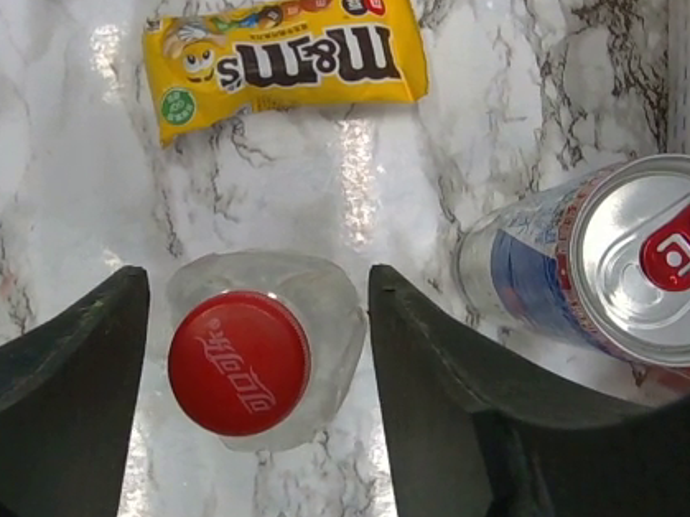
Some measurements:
Would the gripper still be short of the yellow candy pack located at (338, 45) after advancing 8 centimeters in the direction it points? (yes/no) Yes.
Say how far the tool tip is from the short bottle. (in cm) Just the number. 1.9
Lateral offset, tool tip to the red cap located at (239, 358) in cm? left 0.3
What's the distance between the gripper's fingertips and the can in cm? Just the number. 9.5
